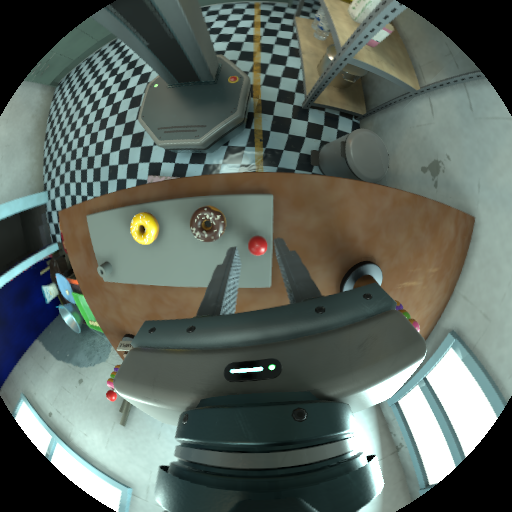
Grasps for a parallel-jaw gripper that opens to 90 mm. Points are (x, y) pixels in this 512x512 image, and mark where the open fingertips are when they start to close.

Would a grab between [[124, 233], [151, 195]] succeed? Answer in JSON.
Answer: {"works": false, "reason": "slips"}

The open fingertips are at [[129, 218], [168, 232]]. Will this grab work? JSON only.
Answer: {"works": true}

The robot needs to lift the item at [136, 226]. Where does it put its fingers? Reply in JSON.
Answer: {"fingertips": [[139, 205], [156, 247]]}

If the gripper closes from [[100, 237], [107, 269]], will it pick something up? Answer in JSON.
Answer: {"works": false, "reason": "finger_hits_object"}

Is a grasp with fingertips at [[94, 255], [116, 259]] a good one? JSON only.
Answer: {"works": false, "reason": "slips"}

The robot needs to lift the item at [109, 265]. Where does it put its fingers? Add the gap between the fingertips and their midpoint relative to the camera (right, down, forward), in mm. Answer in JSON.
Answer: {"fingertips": [[101, 258], [113, 277]], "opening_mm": 44, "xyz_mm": [-280, 23, 247]}

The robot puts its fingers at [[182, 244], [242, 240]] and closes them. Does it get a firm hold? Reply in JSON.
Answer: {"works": false, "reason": "slips"}

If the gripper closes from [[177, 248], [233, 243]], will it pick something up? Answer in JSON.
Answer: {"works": false, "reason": "slips"}

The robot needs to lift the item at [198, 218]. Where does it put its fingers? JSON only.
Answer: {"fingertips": [[192, 203], [226, 241]]}

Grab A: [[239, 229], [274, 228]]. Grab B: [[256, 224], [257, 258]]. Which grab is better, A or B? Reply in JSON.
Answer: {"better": "B", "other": "slips"}

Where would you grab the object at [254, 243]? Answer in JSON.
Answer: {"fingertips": [[240, 243], [274, 241]]}

